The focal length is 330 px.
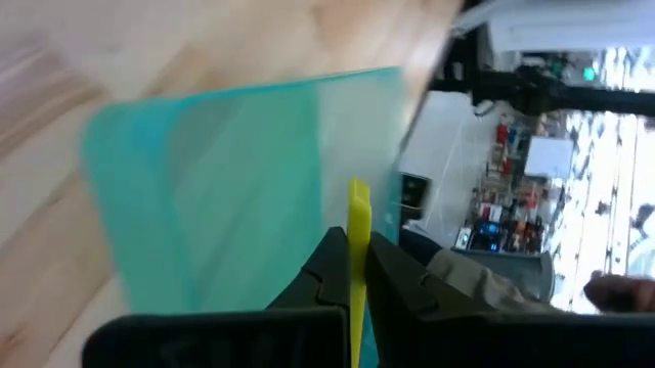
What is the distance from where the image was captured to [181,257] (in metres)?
0.178

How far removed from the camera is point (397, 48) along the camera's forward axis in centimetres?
36.3

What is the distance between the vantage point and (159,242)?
0.165 metres

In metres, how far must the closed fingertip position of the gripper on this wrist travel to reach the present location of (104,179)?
0.110

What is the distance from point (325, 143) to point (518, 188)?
17.571 feet

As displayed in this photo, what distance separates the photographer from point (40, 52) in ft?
0.368

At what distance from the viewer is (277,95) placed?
0.711ft

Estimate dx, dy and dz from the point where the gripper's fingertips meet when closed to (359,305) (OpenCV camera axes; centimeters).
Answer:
(-0.1, 1.6, -1.2)

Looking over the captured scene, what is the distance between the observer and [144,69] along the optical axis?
14.2 cm

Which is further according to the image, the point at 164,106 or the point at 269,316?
the point at 164,106

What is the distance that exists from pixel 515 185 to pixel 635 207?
4.419 ft

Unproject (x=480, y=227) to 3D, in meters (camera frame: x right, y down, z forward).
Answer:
(2.269, 0.609, 4.995)

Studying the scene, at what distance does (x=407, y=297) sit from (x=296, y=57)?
199mm

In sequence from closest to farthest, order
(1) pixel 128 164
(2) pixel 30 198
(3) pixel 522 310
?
(2) pixel 30 198 → (1) pixel 128 164 → (3) pixel 522 310

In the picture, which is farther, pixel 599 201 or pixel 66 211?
pixel 599 201

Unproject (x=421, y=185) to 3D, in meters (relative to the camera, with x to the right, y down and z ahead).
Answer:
(0.105, -0.002, 0.386)

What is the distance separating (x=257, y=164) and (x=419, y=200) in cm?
22.5

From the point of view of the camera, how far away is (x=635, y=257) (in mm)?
3967

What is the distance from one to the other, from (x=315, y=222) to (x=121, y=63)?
7.54 inches

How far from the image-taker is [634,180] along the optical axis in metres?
4.103

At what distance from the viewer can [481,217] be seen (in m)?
5.019

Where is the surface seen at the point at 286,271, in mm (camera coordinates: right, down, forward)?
(-36, 68, 267)

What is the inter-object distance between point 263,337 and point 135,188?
0.141 m

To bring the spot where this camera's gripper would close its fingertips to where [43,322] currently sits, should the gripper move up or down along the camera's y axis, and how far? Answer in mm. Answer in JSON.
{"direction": "down", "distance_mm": 34}

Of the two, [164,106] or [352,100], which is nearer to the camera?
[164,106]

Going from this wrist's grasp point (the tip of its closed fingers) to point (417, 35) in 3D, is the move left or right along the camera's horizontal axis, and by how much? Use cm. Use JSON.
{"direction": "right", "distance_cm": 9.6}

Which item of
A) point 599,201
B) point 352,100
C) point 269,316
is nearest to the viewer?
point 269,316
